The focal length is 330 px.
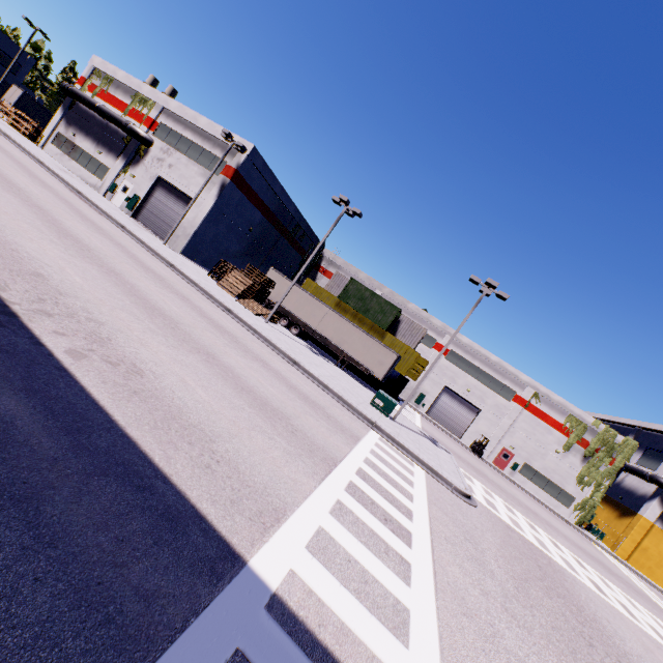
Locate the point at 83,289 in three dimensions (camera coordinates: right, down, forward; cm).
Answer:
(-640, -108, 855)

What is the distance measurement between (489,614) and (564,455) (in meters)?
39.6

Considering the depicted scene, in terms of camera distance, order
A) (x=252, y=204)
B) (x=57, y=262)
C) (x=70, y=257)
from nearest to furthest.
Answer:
1. (x=57, y=262)
2. (x=70, y=257)
3. (x=252, y=204)

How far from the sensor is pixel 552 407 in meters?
38.7

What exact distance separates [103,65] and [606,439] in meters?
66.2

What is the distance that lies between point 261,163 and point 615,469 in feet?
158

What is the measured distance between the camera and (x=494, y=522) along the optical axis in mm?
14359

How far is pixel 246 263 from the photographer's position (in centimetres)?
3612

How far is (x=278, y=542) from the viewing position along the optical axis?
4.77 m

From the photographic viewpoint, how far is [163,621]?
2.95 metres

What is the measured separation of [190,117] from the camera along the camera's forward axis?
29578 millimetres

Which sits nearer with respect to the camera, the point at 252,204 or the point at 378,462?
the point at 378,462

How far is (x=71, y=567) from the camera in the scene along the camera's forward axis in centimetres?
288

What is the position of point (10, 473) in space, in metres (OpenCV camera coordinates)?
(-3.15, 1.40, 3.25)

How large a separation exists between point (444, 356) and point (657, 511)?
86.3 feet

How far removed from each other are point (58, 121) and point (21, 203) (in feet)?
106

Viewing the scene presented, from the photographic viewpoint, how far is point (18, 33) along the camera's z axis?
7312cm

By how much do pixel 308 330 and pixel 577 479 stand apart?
35.0 m

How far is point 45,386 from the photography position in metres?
4.60

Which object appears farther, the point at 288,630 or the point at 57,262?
the point at 57,262

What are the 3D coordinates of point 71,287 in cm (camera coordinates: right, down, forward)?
(-642, -109, 820)

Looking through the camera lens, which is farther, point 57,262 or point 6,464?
point 57,262

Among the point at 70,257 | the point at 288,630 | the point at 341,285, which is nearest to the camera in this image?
the point at 288,630
